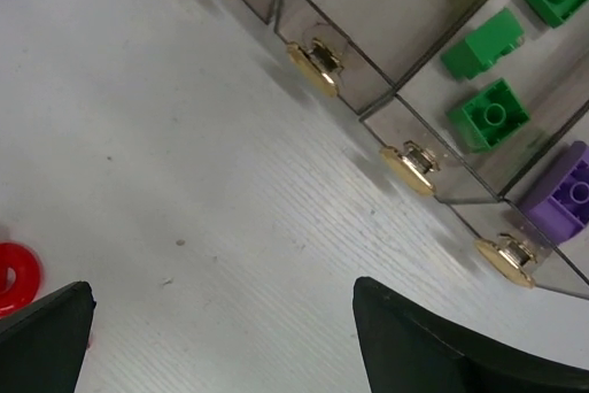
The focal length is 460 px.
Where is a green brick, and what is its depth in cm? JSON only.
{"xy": [494, 114], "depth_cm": 27.7}
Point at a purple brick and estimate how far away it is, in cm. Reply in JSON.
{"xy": [563, 200], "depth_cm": 27.9}
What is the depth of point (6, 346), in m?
0.096
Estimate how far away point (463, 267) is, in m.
0.298
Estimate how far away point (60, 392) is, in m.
0.124
